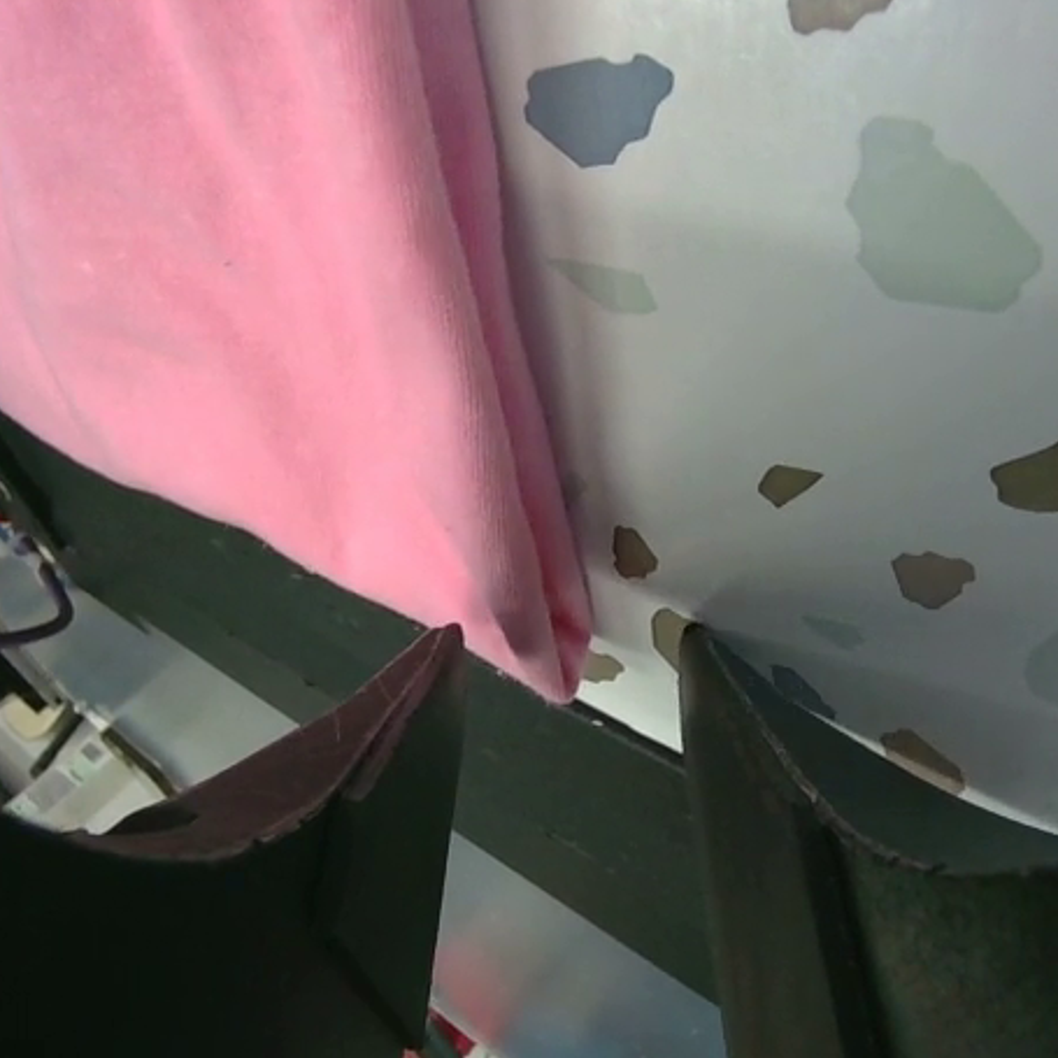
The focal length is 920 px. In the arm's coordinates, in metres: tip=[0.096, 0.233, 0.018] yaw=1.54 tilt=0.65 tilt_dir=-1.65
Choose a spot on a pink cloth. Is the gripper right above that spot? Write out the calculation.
Pink cloth: pixel (175, 203)
Where the gripper would land: (615, 594)
Offset right in the image: about -0.066 m
Offset up in the image: about 0.058 m
Image right, in the arm's axes = (cos(yaw), sin(yaw)) = (cos(1.54), sin(1.54)) = (0.031, 1.000)
Image up, in the arm's axes = (-sin(yaw), cos(yaw)) = (-1.000, 0.031)
Move = offset right * image right + offset up * image up = -0.066 * (0.031, 1.000) + 0.058 * (-1.000, 0.031) = (-0.060, -0.064) m
New position = tip + move = (0.096, 0.233) + (-0.060, -0.064) = (0.036, 0.169) m
Distance to move = sqrt((-0.060)^2 + (-0.064)^2) = 0.088 m
Lined up (within 0.02 m)? 0.088 >= 0.02, so no
